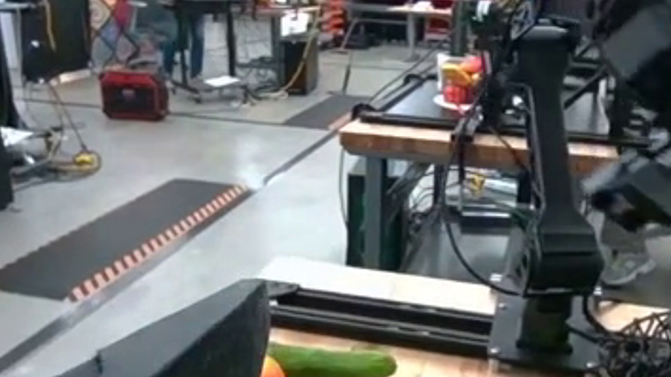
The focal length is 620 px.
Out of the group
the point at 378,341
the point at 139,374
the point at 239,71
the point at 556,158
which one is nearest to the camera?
the point at 139,374

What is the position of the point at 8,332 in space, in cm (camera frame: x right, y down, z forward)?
(-117.2, 52.7, 240.5)

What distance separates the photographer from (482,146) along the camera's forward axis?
5.505ft

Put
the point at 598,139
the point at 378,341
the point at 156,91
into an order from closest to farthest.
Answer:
1. the point at 378,341
2. the point at 598,139
3. the point at 156,91

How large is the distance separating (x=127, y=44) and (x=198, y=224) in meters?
2.90

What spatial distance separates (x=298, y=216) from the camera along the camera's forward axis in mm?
3413

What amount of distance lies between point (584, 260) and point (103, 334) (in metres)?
2.13

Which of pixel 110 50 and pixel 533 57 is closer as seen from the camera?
pixel 533 57

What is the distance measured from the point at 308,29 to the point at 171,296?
3.70 meters

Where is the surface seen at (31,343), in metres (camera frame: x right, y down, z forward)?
(-1.062, 0.553, 2.330)

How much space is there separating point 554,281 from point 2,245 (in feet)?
10.11

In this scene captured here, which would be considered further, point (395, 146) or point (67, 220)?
point (67, 220)

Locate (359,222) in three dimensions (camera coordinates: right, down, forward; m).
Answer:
(0.099, 0.131, 2.366)

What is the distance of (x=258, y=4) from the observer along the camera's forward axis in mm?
5740

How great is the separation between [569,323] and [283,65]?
5486mm

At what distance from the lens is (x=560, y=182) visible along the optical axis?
2.103 ft

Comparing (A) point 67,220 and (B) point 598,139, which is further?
(A) point 67,220

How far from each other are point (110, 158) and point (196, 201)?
3.698 ft

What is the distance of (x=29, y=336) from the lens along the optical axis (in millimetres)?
2386

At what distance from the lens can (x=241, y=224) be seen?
131.63 inches

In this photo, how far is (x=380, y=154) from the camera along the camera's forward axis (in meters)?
1.77

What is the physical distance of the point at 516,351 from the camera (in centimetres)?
67.0

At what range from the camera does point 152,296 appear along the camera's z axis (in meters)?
2.64
